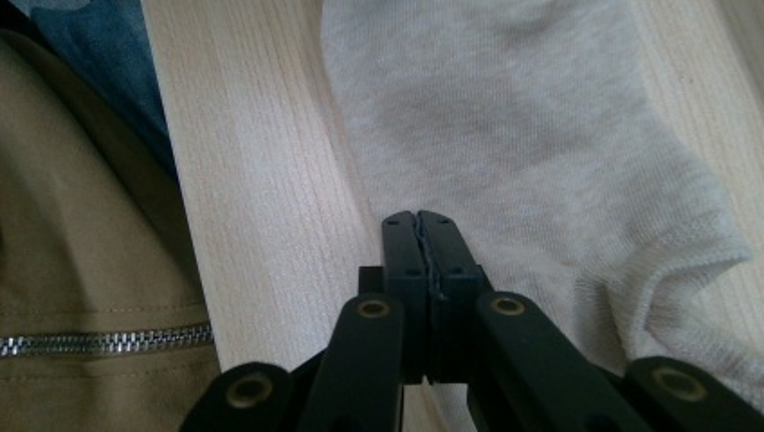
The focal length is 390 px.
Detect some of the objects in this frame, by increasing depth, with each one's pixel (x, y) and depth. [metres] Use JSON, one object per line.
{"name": "light grey sock", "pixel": [532, 125], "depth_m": 0.115}
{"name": "khaki garment with zipper", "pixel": [94, 236], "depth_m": 0.139}
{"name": "blue denim fabric", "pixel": [105, 42], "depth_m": 0.202}

